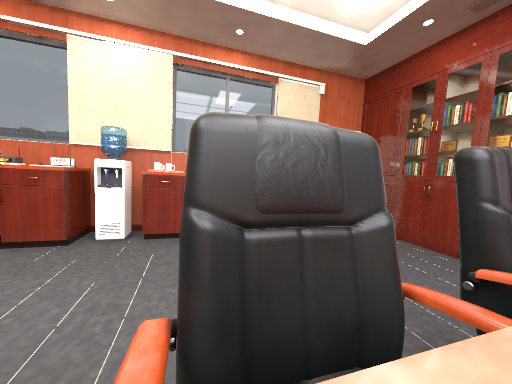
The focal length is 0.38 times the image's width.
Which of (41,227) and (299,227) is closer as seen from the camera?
(299,227)

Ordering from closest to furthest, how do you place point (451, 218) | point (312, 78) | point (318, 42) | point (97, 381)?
1. point (97, 381)
2. point (451, 218)
3. point (318, 42)
4. point (312, 78)

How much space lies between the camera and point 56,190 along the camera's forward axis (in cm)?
217.7

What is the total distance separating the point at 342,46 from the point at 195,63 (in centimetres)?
211.8

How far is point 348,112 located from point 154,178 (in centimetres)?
349.6

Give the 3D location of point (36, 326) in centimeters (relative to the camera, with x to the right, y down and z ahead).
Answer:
(-120.9, 74.1, 115.0)

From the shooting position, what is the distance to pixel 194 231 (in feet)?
1.202

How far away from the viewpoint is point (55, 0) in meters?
2.408

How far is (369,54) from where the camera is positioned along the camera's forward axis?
10.264ft

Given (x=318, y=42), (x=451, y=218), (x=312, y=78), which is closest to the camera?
(x=451, y=218)

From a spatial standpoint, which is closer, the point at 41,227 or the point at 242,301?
the point at 242,301

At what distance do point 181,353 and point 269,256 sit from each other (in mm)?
222

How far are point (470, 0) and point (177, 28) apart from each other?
10.827ft

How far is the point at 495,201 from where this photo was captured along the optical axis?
26.98 inches

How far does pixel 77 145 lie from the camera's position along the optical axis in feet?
8.848

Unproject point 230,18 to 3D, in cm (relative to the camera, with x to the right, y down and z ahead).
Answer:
(-31.1, -211.6, 254.6)

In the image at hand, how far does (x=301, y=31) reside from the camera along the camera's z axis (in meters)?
2.709

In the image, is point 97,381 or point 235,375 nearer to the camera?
point 235,375

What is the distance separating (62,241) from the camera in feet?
7.498

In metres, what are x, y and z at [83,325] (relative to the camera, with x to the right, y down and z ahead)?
(-0.971, 0.751, 1.175)

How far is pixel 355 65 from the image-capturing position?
11.323ft

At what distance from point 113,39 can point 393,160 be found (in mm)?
4301

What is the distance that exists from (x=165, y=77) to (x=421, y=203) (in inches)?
155.93
